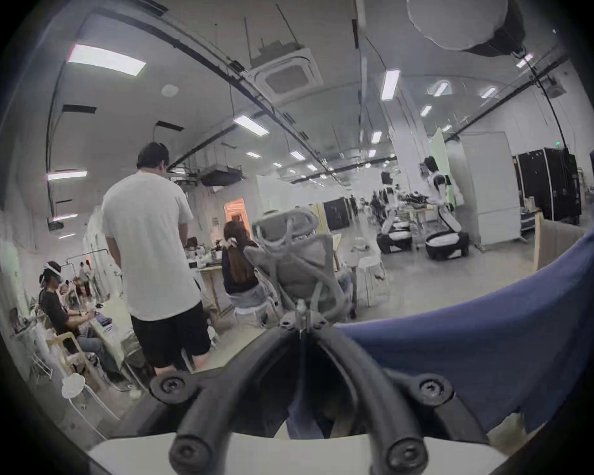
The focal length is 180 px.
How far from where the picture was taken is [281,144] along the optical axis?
6.993 m

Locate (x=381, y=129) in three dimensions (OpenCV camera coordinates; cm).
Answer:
(316.3, -406.5, 560.8)

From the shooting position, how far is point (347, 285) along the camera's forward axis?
1.335 metres

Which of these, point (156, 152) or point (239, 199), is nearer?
point (156, 152)

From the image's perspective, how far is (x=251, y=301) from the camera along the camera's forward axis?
55.66 inches

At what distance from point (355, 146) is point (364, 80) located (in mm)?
4121

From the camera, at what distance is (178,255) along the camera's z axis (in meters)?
0.794

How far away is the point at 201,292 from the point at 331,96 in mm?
6681

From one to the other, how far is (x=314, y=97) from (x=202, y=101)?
359.7 centimetres

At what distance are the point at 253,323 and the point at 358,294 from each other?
1343mm

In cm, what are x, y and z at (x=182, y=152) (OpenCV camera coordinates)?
(-479.7, -353.7, 616.4)

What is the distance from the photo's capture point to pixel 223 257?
1.467 meters

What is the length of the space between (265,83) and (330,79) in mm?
3389

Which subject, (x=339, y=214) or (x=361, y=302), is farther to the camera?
(x=339, y=214)

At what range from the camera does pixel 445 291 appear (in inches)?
58.43

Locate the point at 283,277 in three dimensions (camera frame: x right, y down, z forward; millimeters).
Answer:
(-80, 237, 1061)

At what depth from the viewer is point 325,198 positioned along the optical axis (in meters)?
7.751

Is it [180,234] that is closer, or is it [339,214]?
[180,234]

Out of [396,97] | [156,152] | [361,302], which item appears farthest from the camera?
[396,97]

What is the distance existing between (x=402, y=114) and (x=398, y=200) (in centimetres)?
360.1

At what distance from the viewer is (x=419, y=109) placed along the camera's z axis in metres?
4.753

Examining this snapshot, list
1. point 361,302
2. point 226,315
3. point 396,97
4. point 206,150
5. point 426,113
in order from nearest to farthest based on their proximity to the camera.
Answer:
point 361,302, point 226,315, point 396,97, point 426,113, point 206,150

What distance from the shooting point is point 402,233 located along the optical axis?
10.213 ft
